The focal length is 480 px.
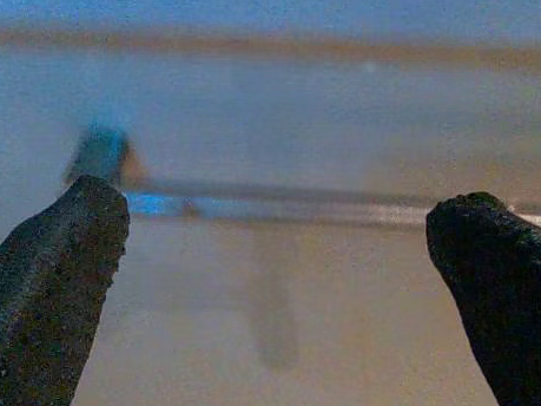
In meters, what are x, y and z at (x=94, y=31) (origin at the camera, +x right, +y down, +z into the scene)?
(-0.050, -0.048, 0.129)

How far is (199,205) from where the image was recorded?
178mm

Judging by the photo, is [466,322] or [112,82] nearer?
[466,322]

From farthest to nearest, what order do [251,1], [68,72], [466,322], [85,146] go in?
1. [85,146]
2. [68,72]
3. [251,1]
4. [466,322]

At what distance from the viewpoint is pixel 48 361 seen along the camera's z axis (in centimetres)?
6.8

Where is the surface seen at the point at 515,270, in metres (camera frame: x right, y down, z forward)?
(0.039, 0.011, 0.079)

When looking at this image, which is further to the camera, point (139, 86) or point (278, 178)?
point (278, 178)

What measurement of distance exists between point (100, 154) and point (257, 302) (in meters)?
0.111

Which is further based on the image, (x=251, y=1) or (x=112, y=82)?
(x=112, y=82)

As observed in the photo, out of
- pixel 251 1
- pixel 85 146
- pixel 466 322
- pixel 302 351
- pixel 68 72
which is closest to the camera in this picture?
pixel 466 322

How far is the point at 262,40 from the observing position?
127mm

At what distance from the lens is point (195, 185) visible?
6.75 inches

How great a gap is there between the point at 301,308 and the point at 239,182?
92 millimetres

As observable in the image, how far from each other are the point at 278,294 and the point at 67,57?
139mm

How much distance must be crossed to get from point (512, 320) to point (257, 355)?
22.4 cm

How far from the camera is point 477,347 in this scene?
9.0 cm

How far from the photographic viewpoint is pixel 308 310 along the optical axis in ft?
0.769

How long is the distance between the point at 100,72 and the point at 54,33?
0.055 feet

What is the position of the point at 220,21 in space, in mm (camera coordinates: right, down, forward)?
(-13, -48, 123)

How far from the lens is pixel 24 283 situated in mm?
65

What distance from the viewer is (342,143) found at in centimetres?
15.4

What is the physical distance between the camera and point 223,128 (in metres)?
0.153

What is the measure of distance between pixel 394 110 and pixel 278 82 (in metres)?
0.036
